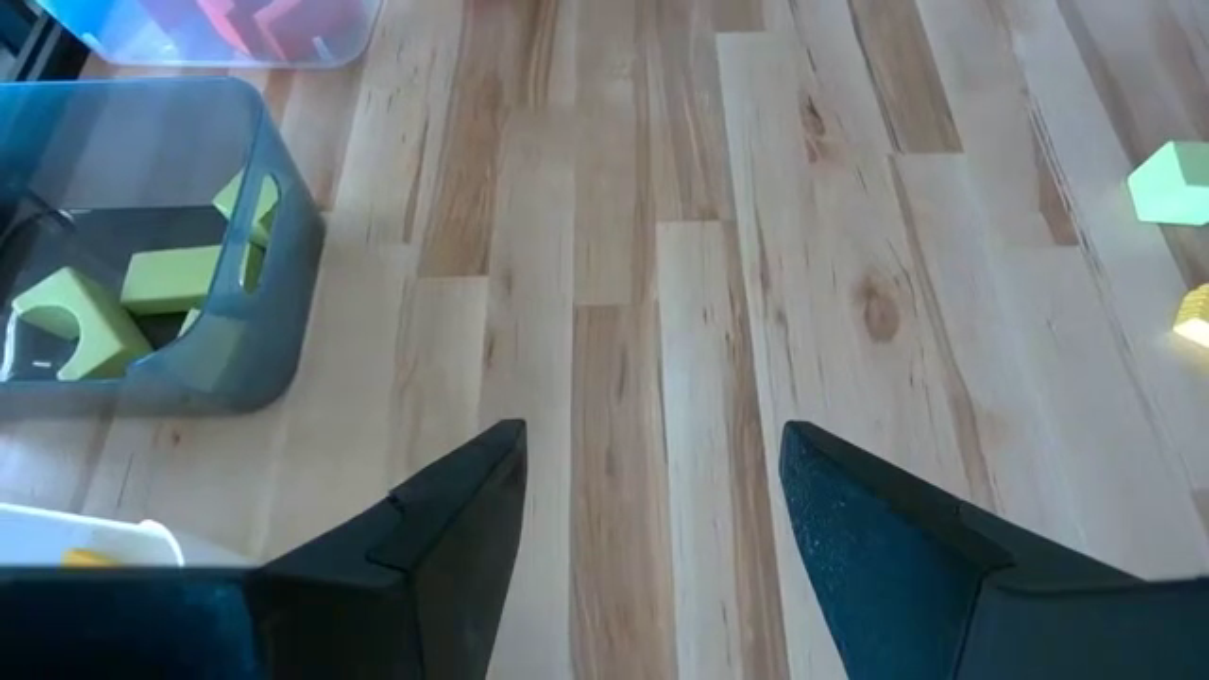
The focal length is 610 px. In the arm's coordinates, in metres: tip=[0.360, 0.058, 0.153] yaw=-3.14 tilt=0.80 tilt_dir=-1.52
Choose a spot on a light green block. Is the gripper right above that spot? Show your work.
Light green block: pixel (65, 305)
Where the gripper would land: (654, 564)
Gap right in the picture ≈ -0.271 m
Gap up in the picture ≈ 0.108 m
Picture right, in the arm's axes = (cos(yaw), sin(yaw)) = (cos(-3.14), sin(-3.14)) = (-1.000, -0.002)
Picture up, in the arm's axes = (-sin(yaw), cos(yaw)) = (0.002, -1.000)
Move = gap right × picture right + gap up × picture up = -0.271 × (-1.000, -0.002) + 0.108 × (0.002, -1.000) = (0.271, -0.107) m
Goal = tip + move = (0.360, 0.058) + (0.271, -0.107) = (0.631, -0.049) m
Distance to move = √(0.271² + (-0.107)²) = 0.291 m
Lined up (within 0.02 m)? 0.291 ≥ 0.02, so no
